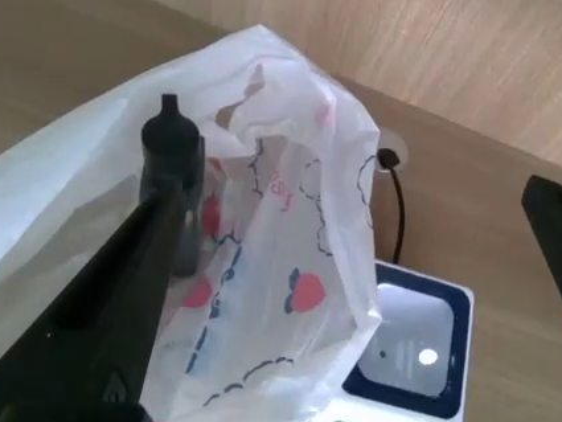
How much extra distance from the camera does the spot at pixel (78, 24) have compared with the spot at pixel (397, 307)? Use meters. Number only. 0.154
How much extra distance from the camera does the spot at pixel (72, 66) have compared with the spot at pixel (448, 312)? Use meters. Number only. 0.124
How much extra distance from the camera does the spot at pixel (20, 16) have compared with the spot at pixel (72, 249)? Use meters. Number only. 0.124
